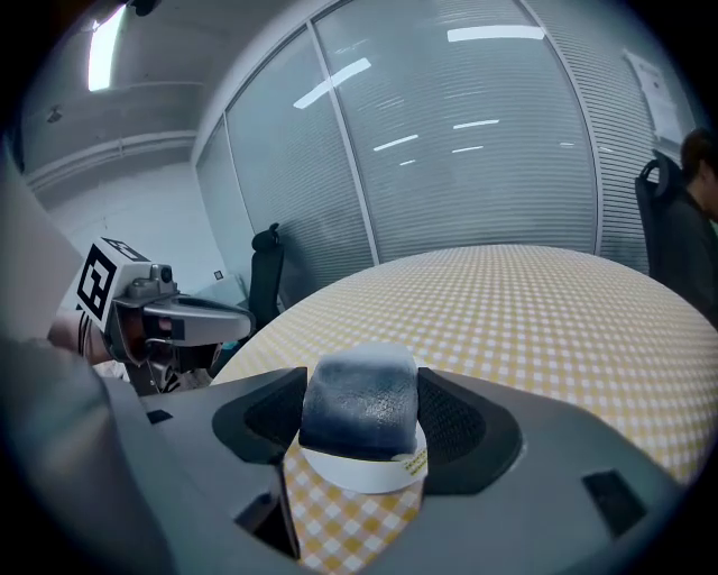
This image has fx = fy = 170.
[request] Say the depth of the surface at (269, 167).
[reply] 928 millimetres
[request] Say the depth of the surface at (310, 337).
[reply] 302 millimetres
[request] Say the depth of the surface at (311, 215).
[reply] 956 millimetres
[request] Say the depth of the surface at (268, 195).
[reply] 1039 millimetres
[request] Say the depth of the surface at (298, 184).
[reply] 895 millimetres
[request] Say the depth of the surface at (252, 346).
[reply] 317 millimetres
